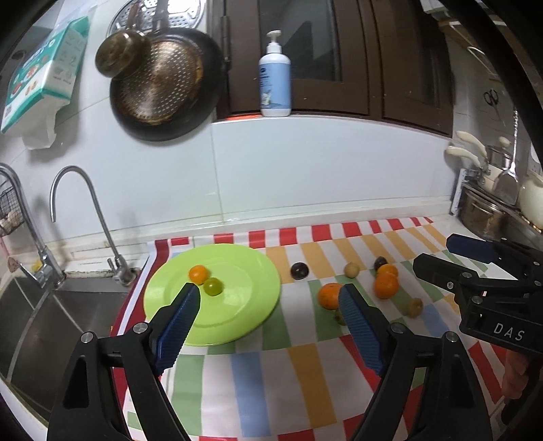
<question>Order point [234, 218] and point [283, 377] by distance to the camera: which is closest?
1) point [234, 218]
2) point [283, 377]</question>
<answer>2</answer>
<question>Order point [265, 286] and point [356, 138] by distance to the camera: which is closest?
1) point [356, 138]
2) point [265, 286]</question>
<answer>2</answer>
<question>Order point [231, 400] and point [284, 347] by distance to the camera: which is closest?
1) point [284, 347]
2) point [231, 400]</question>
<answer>2</answer>
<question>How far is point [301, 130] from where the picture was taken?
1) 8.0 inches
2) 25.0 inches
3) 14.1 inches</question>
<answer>3</answer>
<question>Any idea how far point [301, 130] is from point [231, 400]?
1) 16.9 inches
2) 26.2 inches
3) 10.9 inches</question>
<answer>1</answer>
